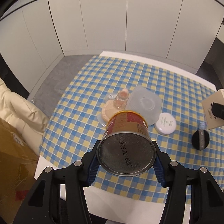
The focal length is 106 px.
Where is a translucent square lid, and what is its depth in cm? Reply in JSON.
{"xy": [144, 105], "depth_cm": 23.8}
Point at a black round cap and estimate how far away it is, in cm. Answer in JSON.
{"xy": [200, 139], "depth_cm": 21.3}
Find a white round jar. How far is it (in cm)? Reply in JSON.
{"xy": [165, 125], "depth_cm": 24.0}
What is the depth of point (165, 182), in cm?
6.1
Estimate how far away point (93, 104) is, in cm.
27.9
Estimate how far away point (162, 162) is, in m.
0.079
